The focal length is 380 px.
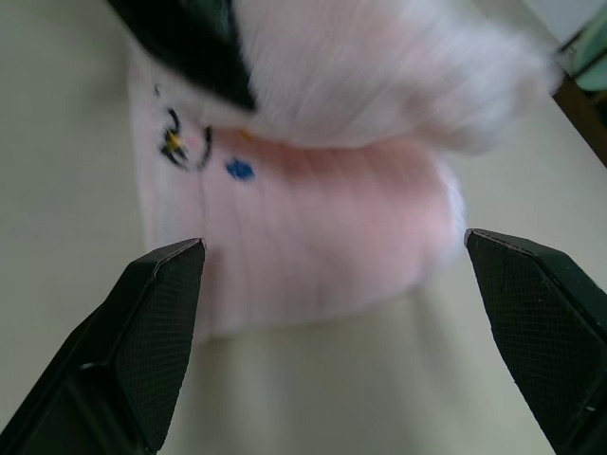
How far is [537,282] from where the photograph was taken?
72 millimetres

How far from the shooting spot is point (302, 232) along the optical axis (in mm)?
153

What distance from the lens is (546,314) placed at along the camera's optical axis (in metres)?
0.069

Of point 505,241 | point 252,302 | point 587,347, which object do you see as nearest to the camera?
point 587,347

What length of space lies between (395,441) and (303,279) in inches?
2.60

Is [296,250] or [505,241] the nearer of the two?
[505,241]

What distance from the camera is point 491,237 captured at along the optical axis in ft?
0.302

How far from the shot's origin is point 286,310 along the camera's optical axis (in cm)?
13.8

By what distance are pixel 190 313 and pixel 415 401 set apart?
0.098m

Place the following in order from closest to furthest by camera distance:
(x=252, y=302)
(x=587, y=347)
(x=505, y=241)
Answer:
(x=587, y=347)
(x=505, y=241)
(x=252, y=302)

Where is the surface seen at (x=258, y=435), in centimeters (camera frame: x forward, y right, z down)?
(11.8, -1.3, 6.6)

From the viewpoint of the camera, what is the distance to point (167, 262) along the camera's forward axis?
7.7cm

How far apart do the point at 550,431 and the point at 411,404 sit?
0.078 m

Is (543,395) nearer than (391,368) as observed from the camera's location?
Yes

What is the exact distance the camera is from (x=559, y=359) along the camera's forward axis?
66 mm

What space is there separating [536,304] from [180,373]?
0.245 ft

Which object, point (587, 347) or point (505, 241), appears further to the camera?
point (505, 241)

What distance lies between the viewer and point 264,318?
133mm

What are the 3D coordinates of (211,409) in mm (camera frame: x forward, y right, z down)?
(116, -27, 57)

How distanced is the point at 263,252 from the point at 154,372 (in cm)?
7.6

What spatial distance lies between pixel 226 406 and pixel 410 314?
0.084 metres

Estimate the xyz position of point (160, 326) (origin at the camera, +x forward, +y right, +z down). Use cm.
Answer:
(7.1, -2.6, 1.9)

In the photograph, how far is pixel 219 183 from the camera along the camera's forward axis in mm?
147
